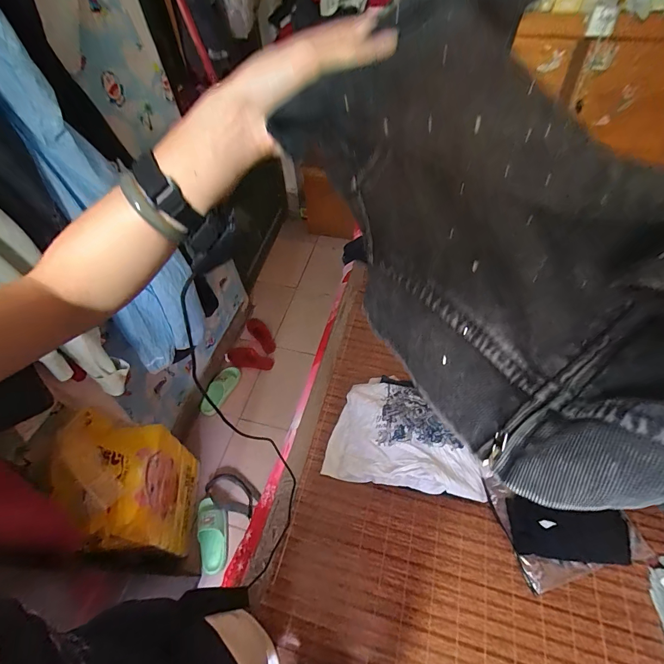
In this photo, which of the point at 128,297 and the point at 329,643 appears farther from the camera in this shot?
the point at 329,643

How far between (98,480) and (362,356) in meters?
0.80

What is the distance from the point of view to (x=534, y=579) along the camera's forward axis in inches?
32.10

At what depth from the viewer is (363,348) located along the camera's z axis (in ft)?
3.95

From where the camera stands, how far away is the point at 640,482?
7.73 inches

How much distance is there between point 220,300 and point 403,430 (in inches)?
37.57

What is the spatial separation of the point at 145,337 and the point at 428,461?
81.8 cm

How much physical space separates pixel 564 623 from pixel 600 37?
1809mm

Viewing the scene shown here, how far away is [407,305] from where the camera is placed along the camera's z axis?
0.29 meters

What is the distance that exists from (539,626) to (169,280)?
1169 millimetres

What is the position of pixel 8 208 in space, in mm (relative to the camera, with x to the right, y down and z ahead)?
(-530, -202, 573)

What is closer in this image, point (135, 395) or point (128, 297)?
point (128, 297)

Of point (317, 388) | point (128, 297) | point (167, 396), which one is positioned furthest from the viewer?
point (167, 396)

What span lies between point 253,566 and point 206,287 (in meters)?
0.79

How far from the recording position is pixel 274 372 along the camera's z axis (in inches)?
63.84

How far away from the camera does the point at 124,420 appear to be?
1034 mm

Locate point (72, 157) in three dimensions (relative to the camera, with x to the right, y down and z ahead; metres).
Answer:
(-0.496, -0.335, 0.668)

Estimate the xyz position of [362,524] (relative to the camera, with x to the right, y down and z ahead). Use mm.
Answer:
(78, 498, 905)

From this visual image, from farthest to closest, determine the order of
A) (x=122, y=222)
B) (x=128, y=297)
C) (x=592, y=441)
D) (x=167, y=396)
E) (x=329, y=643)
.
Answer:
1. (x=167, y=396)
2. (x=329, y=643)
3. (x=128, y=297)
4. (x=122, y=222)
5. (x=592, y=441)

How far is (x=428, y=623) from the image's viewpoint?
30.69 inches

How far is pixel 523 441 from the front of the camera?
0.802ft

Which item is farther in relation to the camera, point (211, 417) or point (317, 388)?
point (211, 417)

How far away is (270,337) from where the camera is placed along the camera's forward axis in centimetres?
179.1
